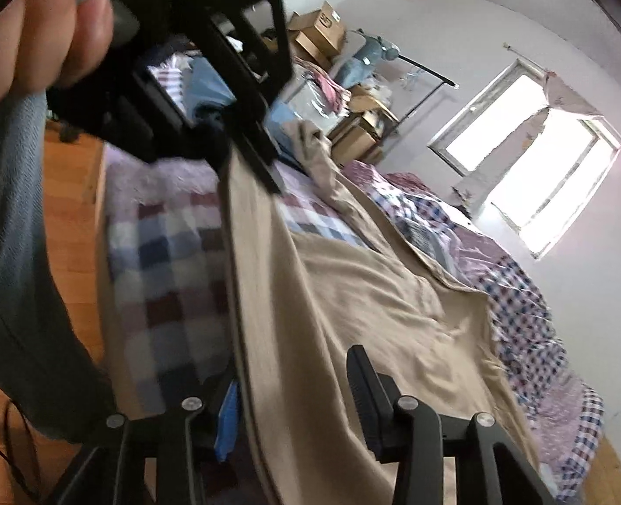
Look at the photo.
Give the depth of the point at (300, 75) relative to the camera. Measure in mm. about 1066 mm
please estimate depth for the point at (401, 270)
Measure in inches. about 11.8 in
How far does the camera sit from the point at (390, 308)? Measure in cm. about 23.5 cm
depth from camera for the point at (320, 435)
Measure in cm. about 9.9 cm
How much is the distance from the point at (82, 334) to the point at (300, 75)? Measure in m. about 1.281 m
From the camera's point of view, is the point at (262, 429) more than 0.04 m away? yes
